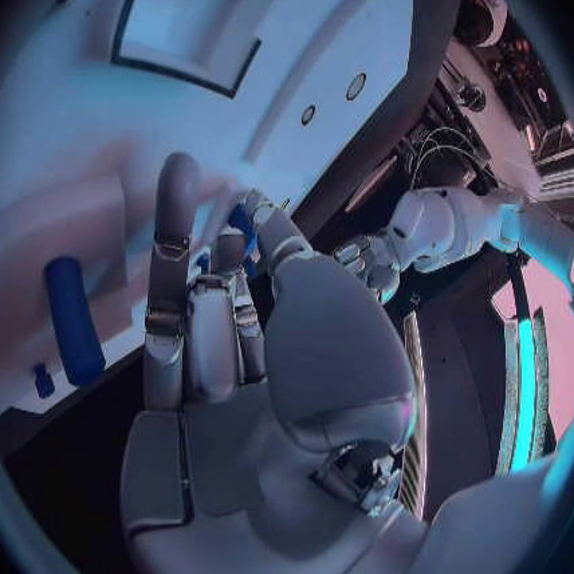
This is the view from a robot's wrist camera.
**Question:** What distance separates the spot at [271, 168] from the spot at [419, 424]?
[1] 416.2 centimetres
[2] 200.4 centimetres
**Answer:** [2] 200.4 centimetres

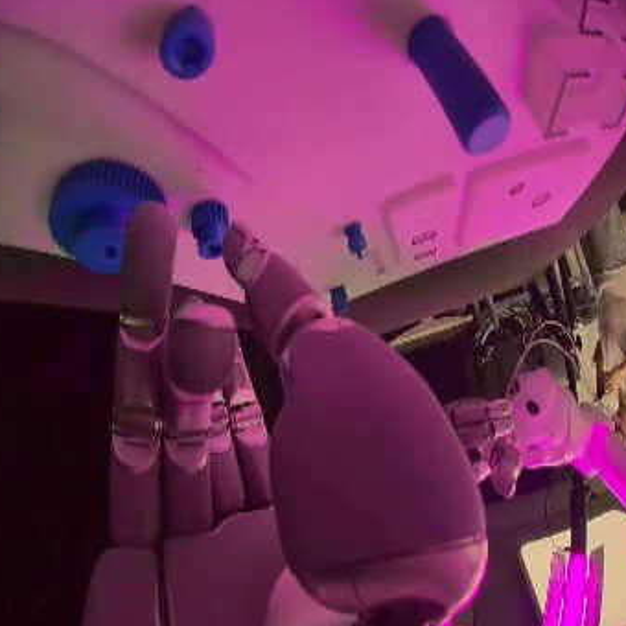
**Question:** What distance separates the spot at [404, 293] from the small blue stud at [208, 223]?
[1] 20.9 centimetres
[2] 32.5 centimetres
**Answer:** [2] 32.5 centimetres

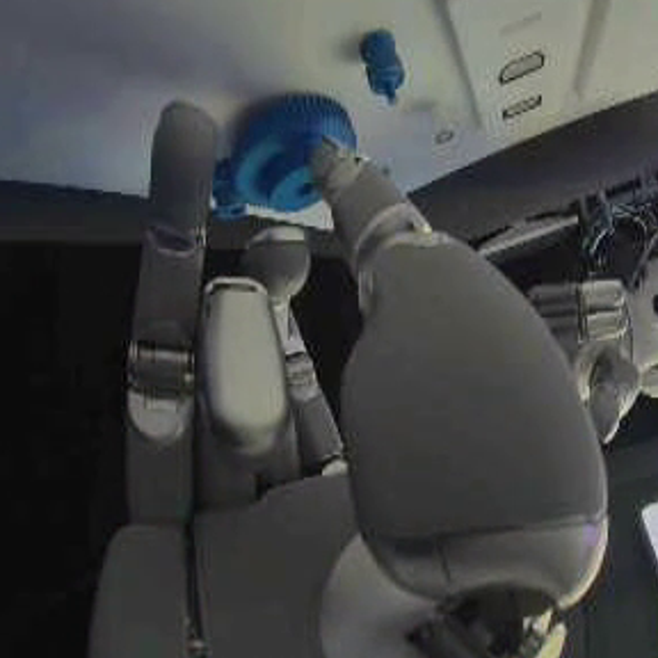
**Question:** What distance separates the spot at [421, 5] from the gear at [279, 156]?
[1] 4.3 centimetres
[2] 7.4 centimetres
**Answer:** [2] 7.4 centimetres

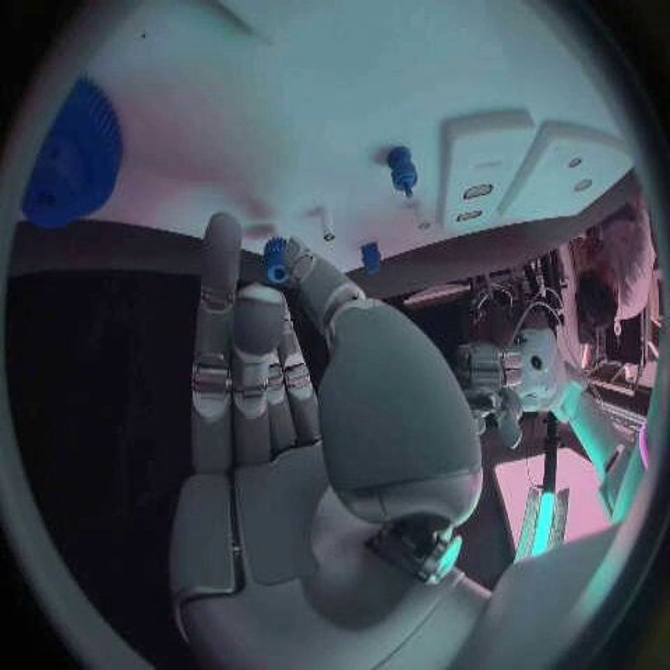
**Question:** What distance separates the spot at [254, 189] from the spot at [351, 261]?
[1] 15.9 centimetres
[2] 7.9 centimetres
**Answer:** [1] 15.9 centimetres

